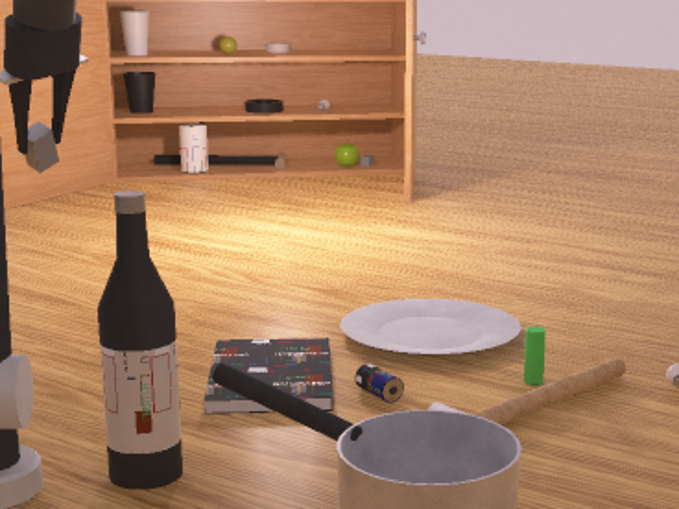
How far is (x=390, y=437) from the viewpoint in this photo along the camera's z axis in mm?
1129

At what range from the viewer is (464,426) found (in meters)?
1.12

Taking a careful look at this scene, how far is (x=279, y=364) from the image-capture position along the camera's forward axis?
4.900 ft

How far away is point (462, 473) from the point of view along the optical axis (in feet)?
3.72

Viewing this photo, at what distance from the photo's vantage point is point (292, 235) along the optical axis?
2267 mm

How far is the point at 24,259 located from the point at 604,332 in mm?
1051

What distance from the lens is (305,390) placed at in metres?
1.40

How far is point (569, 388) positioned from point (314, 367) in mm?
326

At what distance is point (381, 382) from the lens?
1398 mm

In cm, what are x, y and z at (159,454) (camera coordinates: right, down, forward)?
(-18.3, 20.5, 118.0)

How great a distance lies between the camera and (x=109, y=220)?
2.40m

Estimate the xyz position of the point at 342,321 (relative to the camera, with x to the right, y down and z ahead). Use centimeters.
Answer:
(0.4, 9.8, 167.0)

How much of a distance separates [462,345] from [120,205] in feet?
2.06

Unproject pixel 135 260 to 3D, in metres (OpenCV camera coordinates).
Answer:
(-0.200, 0.007, 1.146)

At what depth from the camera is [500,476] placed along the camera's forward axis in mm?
992
